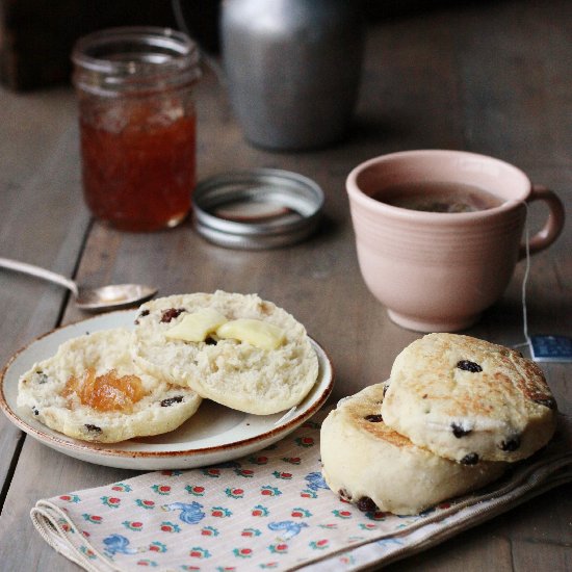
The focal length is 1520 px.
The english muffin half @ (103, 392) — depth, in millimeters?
That's 657 millimeters.

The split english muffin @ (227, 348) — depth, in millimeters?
That's 681 millimeters.

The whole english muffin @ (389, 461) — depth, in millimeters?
That's 598 millimeters.

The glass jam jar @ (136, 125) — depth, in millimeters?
That's 885 millimeters.

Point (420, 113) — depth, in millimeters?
That's 1100 millimeters.

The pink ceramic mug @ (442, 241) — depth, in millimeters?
That's 724 millimeters.

